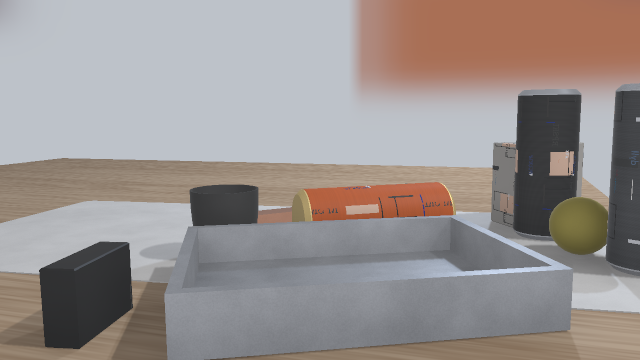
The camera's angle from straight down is 83°.
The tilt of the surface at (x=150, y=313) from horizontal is 0°.
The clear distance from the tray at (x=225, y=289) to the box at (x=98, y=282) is 2.9 cm.
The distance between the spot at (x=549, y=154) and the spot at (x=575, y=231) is 8.2 cm.
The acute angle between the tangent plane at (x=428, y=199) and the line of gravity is 37°.
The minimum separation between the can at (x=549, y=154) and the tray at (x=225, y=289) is 9.5 cm.
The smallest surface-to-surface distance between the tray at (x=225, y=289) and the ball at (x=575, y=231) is 7.7 cm.
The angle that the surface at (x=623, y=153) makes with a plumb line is 0°.
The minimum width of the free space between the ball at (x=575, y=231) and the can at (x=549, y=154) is 1.8 cm.
